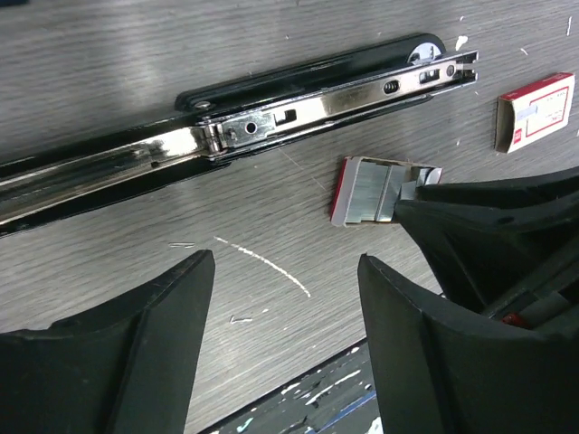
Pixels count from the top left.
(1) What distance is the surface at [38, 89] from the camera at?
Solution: 4.9 inches
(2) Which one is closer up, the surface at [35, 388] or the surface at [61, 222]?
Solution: the surface at [35, 388]
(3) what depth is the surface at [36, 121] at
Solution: 5.0 inches
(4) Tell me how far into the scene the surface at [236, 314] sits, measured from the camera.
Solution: 8.0 inches
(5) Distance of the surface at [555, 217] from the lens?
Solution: 5.0 inches
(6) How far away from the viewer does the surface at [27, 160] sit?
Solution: 4.5 inches
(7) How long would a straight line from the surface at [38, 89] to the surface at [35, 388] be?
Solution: 4.7 inches
